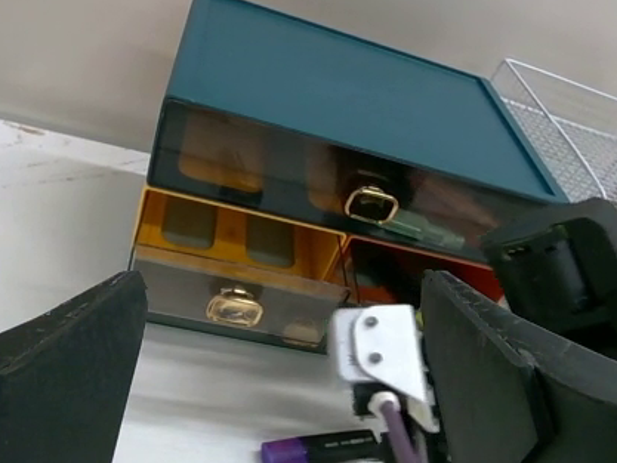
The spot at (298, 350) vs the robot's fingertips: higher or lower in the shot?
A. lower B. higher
A.
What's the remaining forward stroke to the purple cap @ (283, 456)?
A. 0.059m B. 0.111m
A.
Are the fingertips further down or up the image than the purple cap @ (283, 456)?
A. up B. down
A.
